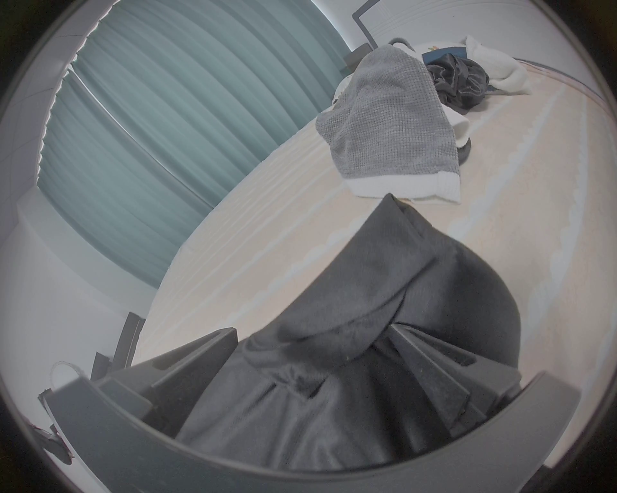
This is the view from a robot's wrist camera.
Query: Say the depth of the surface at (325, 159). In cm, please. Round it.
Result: 31 centimeters
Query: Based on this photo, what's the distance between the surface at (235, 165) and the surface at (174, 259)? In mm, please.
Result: 867 millimeters
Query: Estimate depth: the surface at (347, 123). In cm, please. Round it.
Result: 16 centimeters
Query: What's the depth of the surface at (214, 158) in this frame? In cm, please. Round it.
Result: 112 centimeters
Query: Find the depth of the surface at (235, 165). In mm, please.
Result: 1196 millimeters
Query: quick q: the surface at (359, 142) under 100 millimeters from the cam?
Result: no
